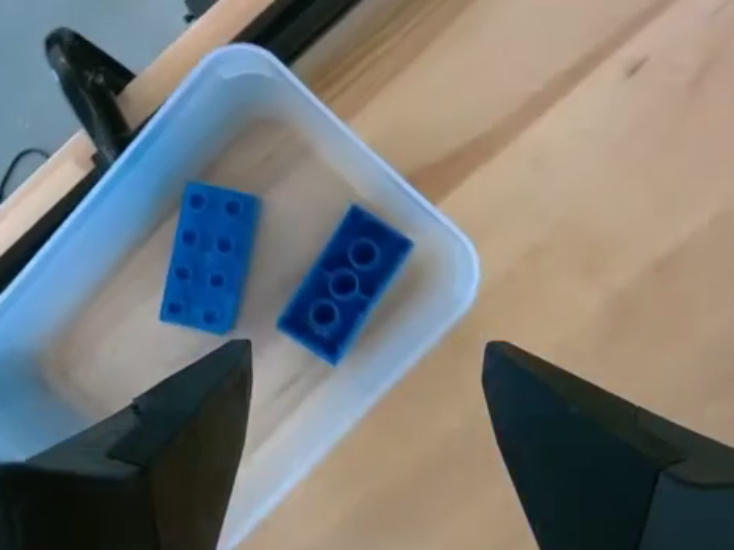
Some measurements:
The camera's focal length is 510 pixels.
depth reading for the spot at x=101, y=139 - 206 millimetres
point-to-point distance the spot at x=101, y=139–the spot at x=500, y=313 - 198 millimetres
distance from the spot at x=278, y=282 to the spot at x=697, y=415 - 216 millimetres
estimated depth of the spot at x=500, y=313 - 254 millimetres
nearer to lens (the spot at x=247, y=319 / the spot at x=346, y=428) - the spot at x=346, y=428
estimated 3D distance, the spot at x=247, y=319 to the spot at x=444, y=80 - 148 millimetres
